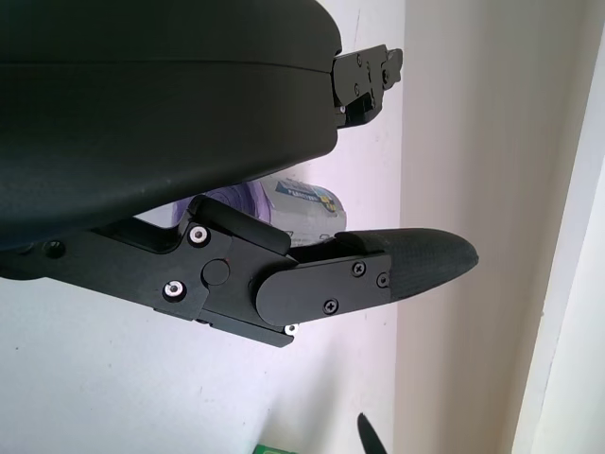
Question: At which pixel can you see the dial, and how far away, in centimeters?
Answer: can't see any dial

